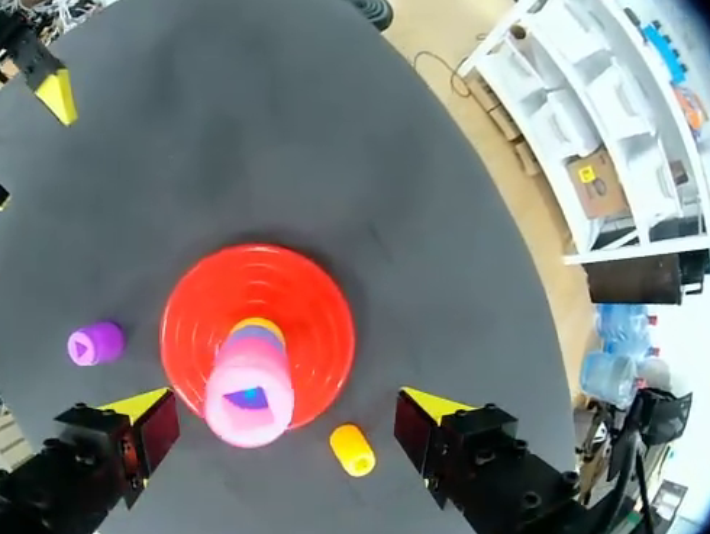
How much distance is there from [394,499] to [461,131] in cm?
43.4

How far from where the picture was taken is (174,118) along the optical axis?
9.78 inches

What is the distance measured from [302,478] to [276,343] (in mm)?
184

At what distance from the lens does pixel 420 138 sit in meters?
0.32

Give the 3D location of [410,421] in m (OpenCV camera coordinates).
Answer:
(0.021, 0.053, 0.096)

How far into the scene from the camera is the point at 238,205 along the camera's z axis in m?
0.26

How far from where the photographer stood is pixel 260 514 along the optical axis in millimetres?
235

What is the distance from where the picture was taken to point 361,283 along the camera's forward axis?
285mm

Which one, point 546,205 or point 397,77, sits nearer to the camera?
point 397,77

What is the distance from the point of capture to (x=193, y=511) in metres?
0.22

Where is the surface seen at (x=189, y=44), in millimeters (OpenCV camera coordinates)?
(-179, -275, 255)

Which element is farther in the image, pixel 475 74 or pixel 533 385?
pixel 475 74

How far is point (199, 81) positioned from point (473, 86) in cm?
144.6

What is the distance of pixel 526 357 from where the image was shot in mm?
334

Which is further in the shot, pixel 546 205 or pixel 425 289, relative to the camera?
pixel 546 205

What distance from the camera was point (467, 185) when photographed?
0.33 meters

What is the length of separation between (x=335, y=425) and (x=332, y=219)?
0.645 ft

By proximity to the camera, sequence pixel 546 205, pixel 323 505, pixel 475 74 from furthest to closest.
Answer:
pixel 546 205 → pixel 475 74 → pixel 323 505

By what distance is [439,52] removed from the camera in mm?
1255

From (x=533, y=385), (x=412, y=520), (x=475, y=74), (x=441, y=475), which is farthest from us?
(x=475, y=74)

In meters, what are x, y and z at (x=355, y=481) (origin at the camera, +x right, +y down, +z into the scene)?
(0.011, 0.222, 0.266)

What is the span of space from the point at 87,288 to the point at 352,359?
10.69 inches

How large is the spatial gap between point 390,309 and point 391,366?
5.5cm
